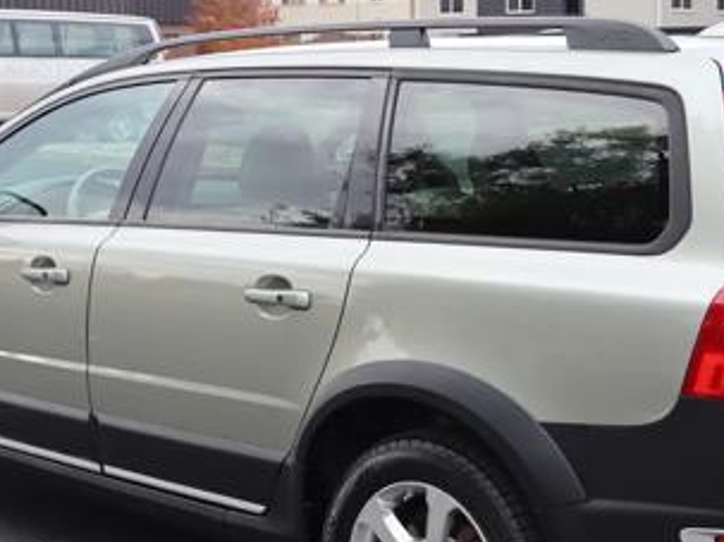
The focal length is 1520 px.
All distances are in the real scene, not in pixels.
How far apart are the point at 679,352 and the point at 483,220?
707 millimetres

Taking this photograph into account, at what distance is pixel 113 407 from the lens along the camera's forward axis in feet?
14.9

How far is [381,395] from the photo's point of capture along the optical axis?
3.73m

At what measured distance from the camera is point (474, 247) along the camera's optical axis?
3.71m

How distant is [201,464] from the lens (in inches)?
169

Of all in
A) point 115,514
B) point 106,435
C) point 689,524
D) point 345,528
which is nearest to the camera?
point 689,524

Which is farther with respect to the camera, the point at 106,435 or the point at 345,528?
the point at 106,435

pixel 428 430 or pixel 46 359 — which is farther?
pixel 46 359

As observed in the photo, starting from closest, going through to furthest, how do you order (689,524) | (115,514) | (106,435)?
(689,524) < (106,435) < (115,514)

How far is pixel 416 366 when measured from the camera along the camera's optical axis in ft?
12.0

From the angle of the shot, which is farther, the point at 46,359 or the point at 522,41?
the point at 46,359

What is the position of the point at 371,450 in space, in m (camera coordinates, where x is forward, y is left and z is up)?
(3.83, -0.02, -0.45)

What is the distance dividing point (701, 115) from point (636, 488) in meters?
0.85

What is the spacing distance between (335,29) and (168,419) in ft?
4.06

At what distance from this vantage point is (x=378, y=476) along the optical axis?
3769 millimetres

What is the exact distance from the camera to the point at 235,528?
424 cm

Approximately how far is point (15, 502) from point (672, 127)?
328 centimetres

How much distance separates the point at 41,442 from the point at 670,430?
2.34 meters

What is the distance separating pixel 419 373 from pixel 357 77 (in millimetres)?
947

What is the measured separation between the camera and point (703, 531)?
3.23m

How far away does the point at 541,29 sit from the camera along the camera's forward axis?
3.89 metres

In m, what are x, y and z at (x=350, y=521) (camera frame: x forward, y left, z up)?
(3.88, 0.03, -0.64)

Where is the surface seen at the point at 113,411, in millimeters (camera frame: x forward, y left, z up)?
(4545, 736, -420)
